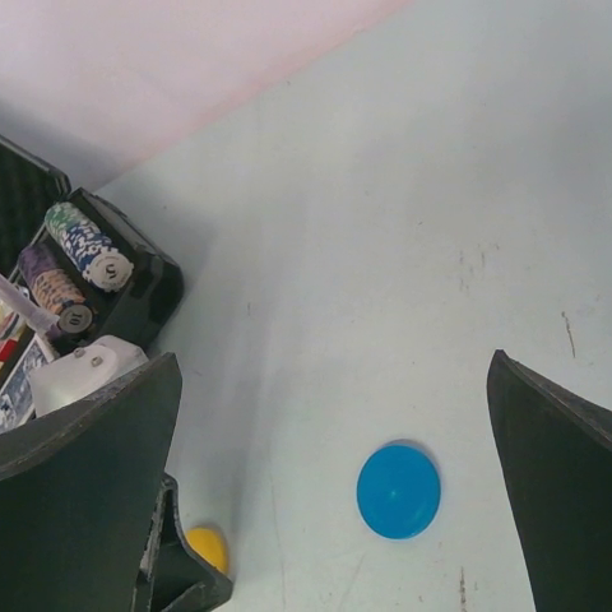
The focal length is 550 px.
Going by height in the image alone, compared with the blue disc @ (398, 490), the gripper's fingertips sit higher.
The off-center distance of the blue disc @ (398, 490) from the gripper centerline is 4 cm right.
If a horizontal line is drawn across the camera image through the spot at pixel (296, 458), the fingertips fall above it.
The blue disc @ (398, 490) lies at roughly 30 cm from the camera.
